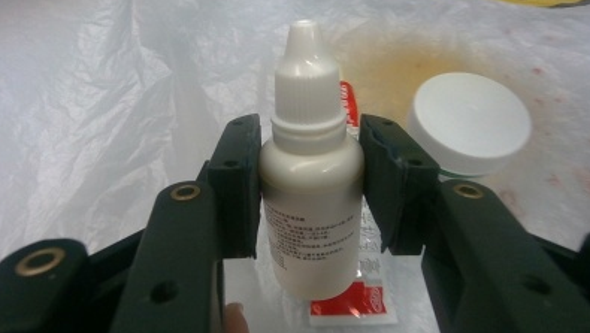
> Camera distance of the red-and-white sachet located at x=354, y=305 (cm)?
12.6 centimeters
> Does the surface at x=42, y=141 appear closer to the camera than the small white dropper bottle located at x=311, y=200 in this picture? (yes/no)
no
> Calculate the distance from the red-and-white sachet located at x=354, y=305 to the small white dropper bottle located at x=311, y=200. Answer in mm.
59 millimeters
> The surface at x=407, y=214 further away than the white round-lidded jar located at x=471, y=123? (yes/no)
no
